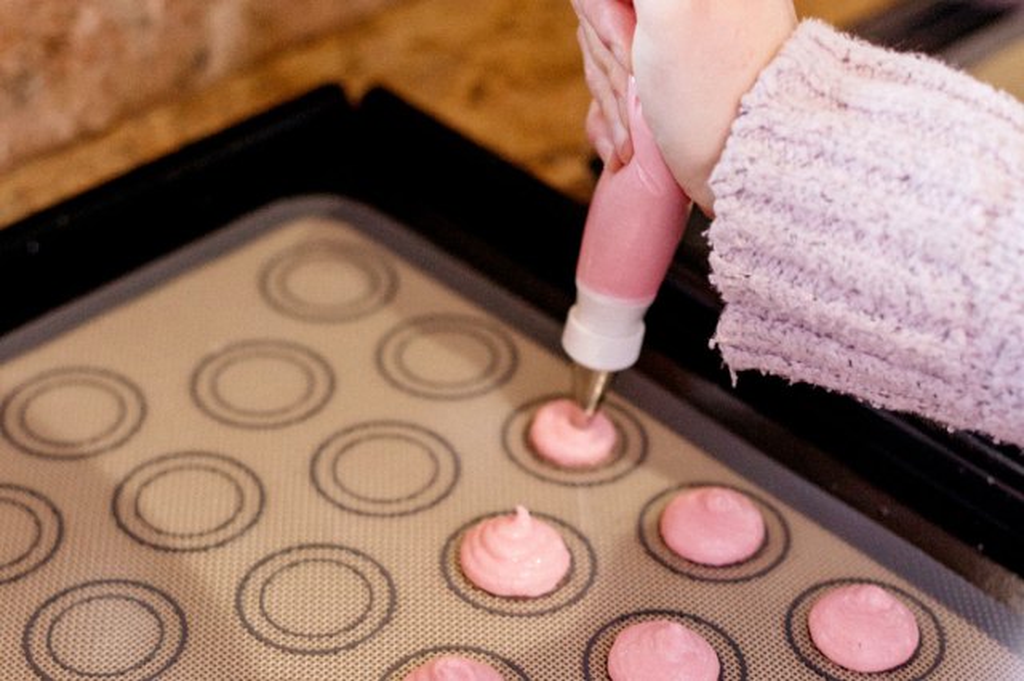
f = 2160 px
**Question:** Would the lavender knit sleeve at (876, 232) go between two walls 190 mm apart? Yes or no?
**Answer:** yes

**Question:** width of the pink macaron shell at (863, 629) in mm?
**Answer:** 37

